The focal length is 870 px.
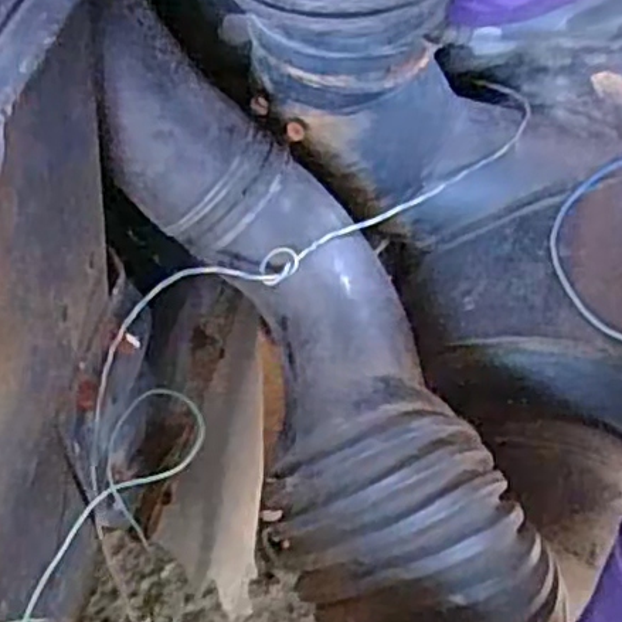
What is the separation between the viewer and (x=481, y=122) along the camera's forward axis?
1.774ft

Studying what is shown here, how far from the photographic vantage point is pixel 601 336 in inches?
18.79

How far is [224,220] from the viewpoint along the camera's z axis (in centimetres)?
45.3

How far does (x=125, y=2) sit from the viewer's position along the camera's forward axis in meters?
0.406

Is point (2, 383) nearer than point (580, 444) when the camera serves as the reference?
Yes

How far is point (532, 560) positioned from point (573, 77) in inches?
12.90

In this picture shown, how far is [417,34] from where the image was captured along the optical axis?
0.463 metres

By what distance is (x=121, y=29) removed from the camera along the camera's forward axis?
40.9cm

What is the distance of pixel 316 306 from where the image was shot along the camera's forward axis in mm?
462

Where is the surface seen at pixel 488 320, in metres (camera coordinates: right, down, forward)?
(0.100, 0.006, 0.498)

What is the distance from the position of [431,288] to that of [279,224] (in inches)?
4.89

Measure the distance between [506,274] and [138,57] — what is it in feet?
0.782

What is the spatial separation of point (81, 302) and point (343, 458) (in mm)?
147

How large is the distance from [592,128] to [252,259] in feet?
0.791

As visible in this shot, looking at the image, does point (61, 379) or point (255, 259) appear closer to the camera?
point (61, 379)

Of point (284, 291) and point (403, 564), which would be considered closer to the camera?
point (403, 564)

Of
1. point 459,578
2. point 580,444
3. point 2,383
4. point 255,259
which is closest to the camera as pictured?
point 2,383

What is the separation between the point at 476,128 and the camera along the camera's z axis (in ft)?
1.768

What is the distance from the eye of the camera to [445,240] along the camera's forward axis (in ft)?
1.799

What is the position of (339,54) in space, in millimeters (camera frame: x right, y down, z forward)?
(15, -135, 458)

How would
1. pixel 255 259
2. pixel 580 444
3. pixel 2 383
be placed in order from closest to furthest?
pixel 2 383
pixel 255 259
pixel 580 444

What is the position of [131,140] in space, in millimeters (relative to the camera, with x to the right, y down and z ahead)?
(-90, -85, 428)

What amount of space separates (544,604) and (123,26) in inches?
13.26
